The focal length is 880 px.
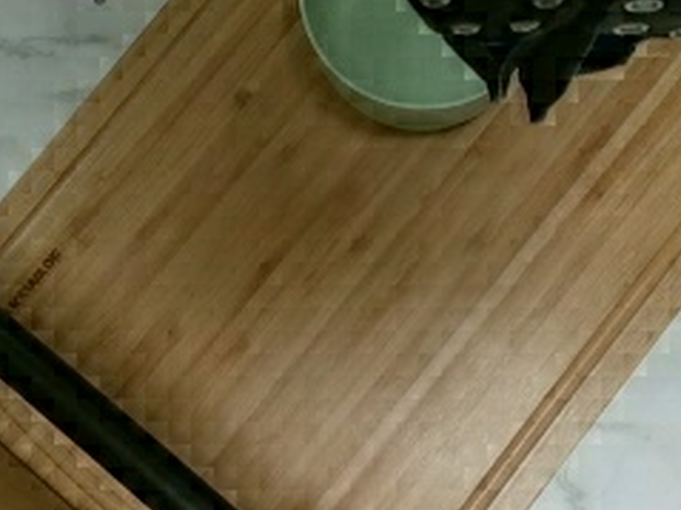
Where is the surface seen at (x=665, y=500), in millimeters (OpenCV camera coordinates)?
(156, 118, 421)

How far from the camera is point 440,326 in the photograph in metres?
0.423

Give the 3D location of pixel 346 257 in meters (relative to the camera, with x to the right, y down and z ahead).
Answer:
(0.003, 0.001, 0.432)

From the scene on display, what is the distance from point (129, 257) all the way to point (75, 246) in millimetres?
28

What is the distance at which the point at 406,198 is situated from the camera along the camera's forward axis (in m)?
0.434

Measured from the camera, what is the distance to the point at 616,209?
16.75 inches

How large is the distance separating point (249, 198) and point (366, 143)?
2.54 inches

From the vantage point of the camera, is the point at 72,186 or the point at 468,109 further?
the point at 72,186

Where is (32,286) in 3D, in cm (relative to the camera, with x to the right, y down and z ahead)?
(-15.3, 1.6, 44.1)

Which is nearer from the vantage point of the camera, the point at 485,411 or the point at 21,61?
the point at 485,411

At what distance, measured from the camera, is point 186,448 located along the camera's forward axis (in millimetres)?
423

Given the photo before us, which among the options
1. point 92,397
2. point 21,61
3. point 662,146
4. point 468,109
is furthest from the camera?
point 21,61

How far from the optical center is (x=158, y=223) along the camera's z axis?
44.1 centimetres

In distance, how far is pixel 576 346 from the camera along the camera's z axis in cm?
41.7

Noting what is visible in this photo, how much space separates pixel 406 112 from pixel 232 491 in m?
0.195

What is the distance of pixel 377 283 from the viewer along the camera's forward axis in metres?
0.428

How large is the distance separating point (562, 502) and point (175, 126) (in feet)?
0.875

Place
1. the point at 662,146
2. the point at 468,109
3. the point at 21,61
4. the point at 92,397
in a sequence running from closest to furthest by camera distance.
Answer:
1. the point at 92,397
2. the point at 468,109
3. the point at 662,146
4. the point at 21,61

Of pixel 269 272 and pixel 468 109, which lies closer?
pixel 468 109

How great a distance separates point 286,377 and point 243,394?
22 mm

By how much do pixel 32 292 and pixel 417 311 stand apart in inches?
7.52

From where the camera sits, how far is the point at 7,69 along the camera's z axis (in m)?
0.477

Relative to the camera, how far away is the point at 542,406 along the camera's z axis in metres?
0.414
